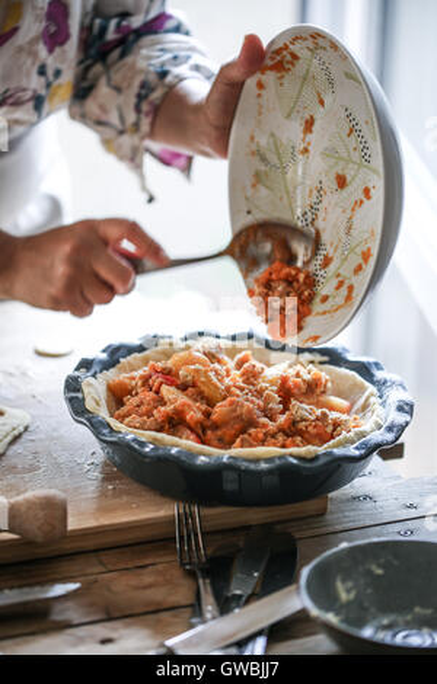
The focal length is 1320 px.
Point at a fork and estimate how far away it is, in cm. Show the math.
Pixel: (194, 555)
Endpoints: (182, 502), (211, 619)
Size in the image = sqrt((211 - 182)^2 + (619 - 502)^2) = 121 px
Actual size ≈ 8.7 cm
Depth = focal length * actual size / size in the image = 1320 * 8.7 / 121 = 94.9 cm
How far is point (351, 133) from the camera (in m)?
1.009
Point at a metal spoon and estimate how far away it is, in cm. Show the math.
Pixel: (255, 249)
Endpoints: (136, 268), (316, 239)
Size in the image = sqrt((316 - 136)^2 + (268 - 239)^2) = 182 px
Actual size ≈ 15.0 cm
Depth = focal length * actual size / size in the image = 1320 * 15.0 / 182 = 108.8 cm
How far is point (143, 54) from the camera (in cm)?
127.6
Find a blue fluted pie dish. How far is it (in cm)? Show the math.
Pixel: (236, 469)
Endpoints: (73, 416), (396, 440)
Size in the image = sqrt((396 - 73)^2 + (440 - 416)^2) = 324 px
Actual size ≈ 23.9 cm
Depth = focal length * actual size / size in the image = 1320 * 23.9 / 324 = 97.4 cm
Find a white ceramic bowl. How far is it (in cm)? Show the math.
Pixel: (319, 168)
Endpoints: (293, 28), (348, 322)
Size in the image = sqrt((348 - 293)^2 + (322 - 28)^2) = 299 px
Actual size ≈ 23.5 cm
Depth = focal length * actual size / size in the image = 1320 * 23.5 / 299 = 103.7 cm
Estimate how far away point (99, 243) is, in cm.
103.8
